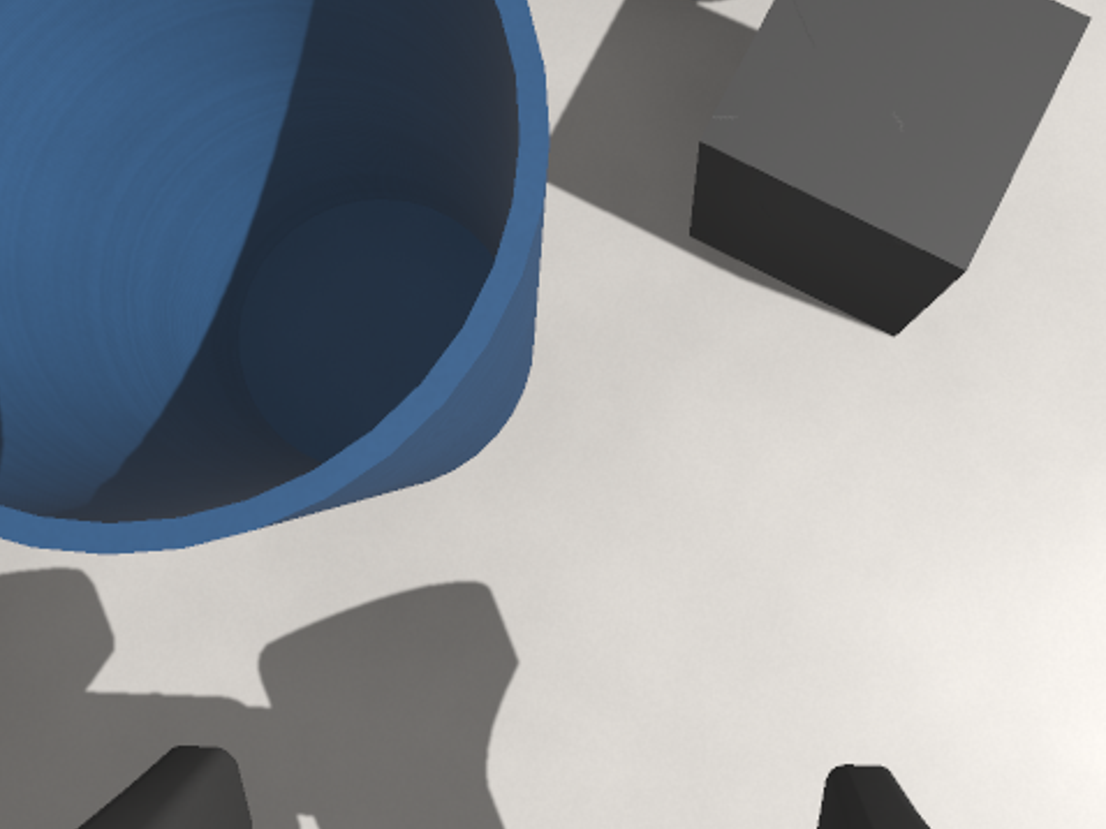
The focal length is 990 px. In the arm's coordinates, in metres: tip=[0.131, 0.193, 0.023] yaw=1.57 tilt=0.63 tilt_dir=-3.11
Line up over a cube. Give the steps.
Cube: at (878, 119)
Where the gripper would land if it went straight down: (581, 703)
Error right in the picture ≈ 0.044 m
Error up in the picture ≈ 0.093 m
Picture right, in the arm's axes = (cos(yaw), sin(yaw)) = (cos(1.57), sin(1.57)) = (0.001, 1.000)
Picture up, in the arm's axes = (-sin(yaw), cos(yaw)) = (-1.000, 0.001)
Move = error right · picture right + error up · picture up = 0.044 · (0.001, 1.000) + 0.093 · (-1.000, 0.001) = (-0.093, 0.044) m
Goal = tip + move = (0.131, 0.193) + (-0.093, 0.044) = (0.038, 0.237) m
Distance to move = √((-0.093)² + 0.044²) = 0.103 m
Already lined up (within 0.02 m)? 0.103 ≥ 0.02, so no
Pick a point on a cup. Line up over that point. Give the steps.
Cup: at (207, 207)
Where the gripper would land if it went straight down: (581, 703)
Error right in the picture ≈ -0.065 m
Error up in the picture ≈ 0.083 m
Picture right, in the arm's axes = (cos(yaw), sin(yaw)) = (cos(1.57), sin(1.57)) = (0.001, 1.000)
Picture up, in the arm's axes = (-sin(yaw), cos(yaw)) = (-1.000, 0.001)
Move = error right · picture right + error up · picture up = -0.065 · (0.001, 1.000) + 0.083 · (-1.000, 0.001) = (-0.083, -0.065) m
Goal = tip + move = (0.131, 0.193) + (-0.083, -0.065) = (0.048, 0.128) m
Distance to move = √((-0.083)² + (-0.065)²) = 0.105 m
Already lined up (within 0.02 m)? 0.105 ≥ 0.02, so no
